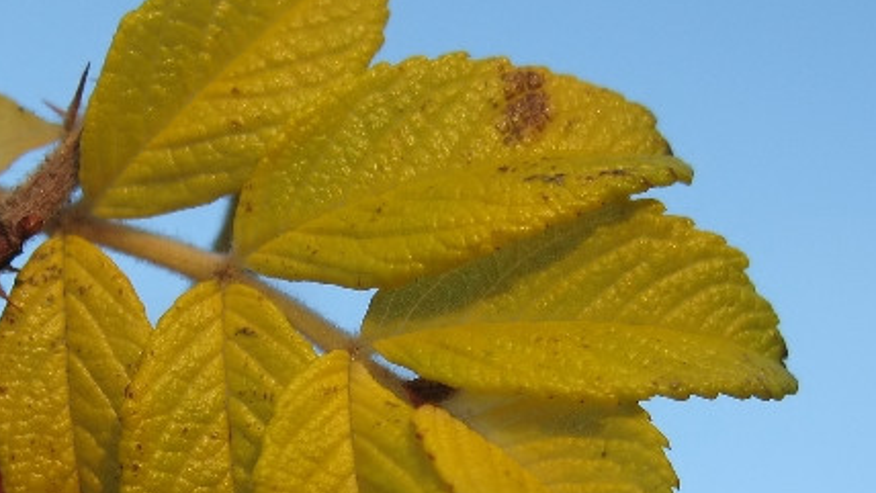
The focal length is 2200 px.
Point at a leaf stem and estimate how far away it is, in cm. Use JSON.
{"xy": [207, 273], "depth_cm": 14.6}
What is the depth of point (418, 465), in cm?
13.6
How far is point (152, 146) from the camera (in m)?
0.146
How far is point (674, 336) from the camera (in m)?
0.138
